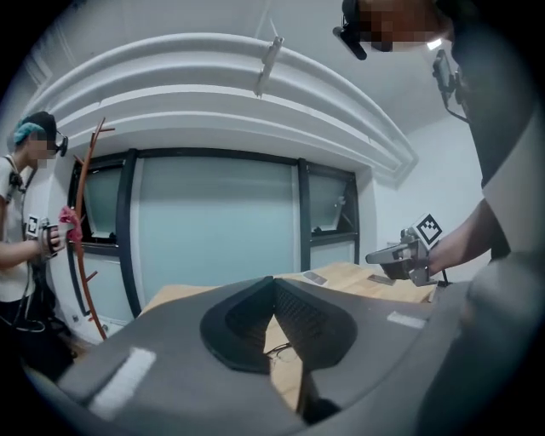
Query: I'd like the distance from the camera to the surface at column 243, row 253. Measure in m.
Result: 1.163 meters
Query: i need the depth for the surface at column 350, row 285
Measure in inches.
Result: 24.8 inches
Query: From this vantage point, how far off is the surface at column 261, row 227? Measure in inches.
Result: 48.9 inches
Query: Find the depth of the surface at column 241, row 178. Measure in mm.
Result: 1203 millimeters
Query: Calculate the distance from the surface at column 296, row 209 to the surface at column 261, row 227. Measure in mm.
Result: 430 millimeters
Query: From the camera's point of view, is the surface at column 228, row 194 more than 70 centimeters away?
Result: Yes
